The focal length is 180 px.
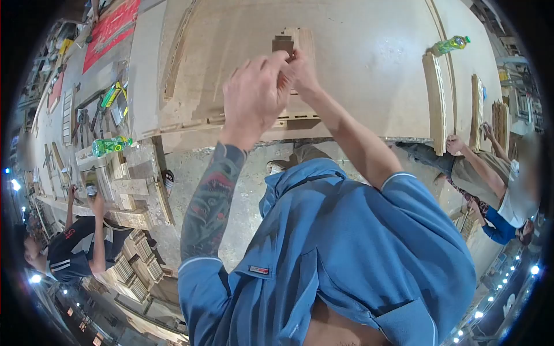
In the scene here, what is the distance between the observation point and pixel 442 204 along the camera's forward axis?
1757 mm

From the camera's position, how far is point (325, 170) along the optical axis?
56.9 cm

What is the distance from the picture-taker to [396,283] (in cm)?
13.1

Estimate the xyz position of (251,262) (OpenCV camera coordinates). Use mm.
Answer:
(-43, 129, 231)

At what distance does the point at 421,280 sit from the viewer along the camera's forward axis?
0.120m

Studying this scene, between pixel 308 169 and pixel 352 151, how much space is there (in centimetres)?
26.4

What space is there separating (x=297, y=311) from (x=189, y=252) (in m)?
0.191

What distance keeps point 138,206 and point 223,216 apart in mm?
791

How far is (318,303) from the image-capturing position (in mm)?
148

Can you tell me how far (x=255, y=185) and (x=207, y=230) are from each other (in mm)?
1216

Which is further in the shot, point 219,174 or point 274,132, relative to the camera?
point 274,132

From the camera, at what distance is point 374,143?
29.9cm

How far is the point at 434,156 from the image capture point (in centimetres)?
83.7

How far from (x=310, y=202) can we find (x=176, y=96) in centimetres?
54.6

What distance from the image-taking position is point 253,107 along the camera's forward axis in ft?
0.696

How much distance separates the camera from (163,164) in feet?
4.285

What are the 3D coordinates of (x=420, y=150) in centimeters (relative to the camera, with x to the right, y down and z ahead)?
(98.7, -16.3, 95.3)

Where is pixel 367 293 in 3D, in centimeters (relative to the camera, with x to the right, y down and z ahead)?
(8.9, 12.3, 13.4)

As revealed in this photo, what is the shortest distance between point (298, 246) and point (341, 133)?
22.7 centimetres
